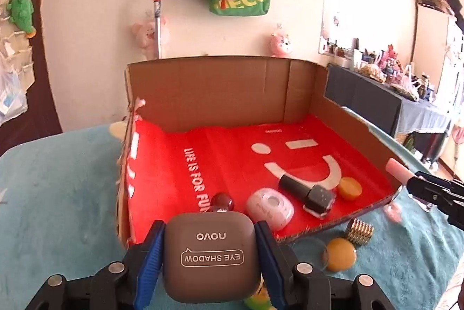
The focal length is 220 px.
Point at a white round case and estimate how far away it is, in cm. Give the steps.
Position in the image: (269, 208)
Opposite edges: (249, 196), (290, 221)
Size in pixels = sqrt((290 - 249)**2 + (221 - 196)**2) = 48 px
Actual size ~ 5.1 cm
Depth = focal length * actual size / size in pixels = 220 * 5.1 / 48 = 23.4 cm
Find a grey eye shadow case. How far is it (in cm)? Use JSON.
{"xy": [211, 257], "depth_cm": 9.4}
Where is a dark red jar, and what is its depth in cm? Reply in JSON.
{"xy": [222, 201], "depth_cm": 22.3}
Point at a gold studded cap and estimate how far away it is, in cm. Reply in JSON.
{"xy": [360, 232], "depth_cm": 19.2}
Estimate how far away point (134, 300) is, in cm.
6.2
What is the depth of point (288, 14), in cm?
99.9
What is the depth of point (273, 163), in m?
0.315
